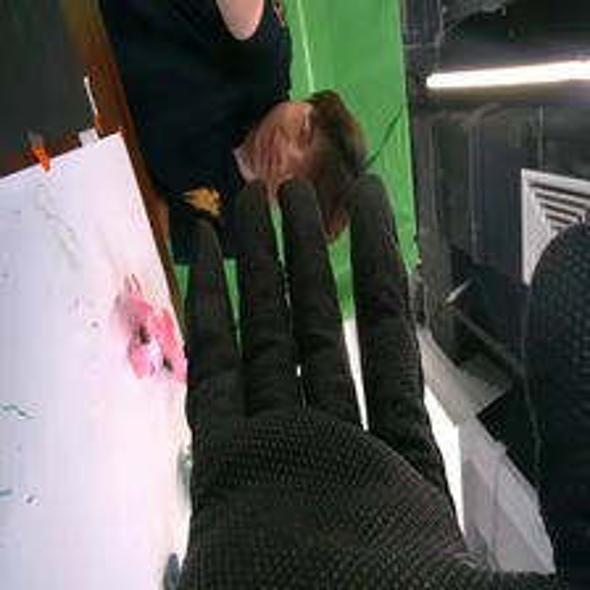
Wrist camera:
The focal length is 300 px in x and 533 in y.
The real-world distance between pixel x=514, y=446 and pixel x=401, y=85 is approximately 2.43 m.
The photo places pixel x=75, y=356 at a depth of 0.23 m.
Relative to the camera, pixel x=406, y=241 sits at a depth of 1.56 m.
